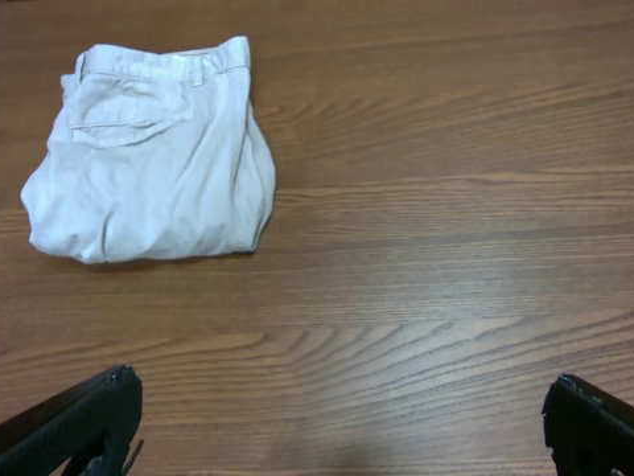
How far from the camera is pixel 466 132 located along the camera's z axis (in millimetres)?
491

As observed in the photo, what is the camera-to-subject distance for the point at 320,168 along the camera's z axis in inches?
19.52

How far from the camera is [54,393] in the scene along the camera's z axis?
0.431 meters

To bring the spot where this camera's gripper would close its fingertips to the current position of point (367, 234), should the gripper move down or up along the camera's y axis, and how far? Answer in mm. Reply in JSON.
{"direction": "up", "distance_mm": 37}

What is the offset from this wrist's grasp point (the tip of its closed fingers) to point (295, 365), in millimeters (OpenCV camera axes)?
(-26, 88, 316)

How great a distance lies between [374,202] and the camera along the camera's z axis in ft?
1.540

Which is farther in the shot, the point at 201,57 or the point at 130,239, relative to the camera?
the point at 201,57

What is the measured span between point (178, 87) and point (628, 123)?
1.720ft

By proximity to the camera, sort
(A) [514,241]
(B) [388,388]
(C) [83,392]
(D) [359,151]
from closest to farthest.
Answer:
(C) [83,392] → (B) [388,388] → (A) [514,241] → (D) [359,151]

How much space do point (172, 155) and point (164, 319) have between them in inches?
6.59

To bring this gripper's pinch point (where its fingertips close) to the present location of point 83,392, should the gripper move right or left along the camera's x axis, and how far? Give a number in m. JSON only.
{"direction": "left", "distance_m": 0.048}

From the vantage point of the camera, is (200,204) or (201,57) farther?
(201,57)

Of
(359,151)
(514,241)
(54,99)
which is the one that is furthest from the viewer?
(54,99)

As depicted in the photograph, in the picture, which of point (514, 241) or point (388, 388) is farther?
point (514, 241)

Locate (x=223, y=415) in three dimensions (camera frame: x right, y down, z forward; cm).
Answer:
(-8.6, 16.4, 40.1)

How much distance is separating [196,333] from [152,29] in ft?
1.477

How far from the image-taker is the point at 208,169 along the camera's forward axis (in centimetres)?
44.5

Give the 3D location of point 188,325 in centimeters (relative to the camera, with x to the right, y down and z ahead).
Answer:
(-12.9, 8.8, 44.1)

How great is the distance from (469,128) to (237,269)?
31.0 cm

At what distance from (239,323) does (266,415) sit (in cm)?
9.2

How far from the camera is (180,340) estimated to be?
1.429 ft

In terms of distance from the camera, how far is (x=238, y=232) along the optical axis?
443mm

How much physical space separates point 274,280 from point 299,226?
65 mm

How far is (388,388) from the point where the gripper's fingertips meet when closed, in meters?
0.320

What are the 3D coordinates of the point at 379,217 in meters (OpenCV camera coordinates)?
(0.068, -0.022, 0.461)

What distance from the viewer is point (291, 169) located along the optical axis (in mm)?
501

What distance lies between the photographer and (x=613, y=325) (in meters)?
0.385
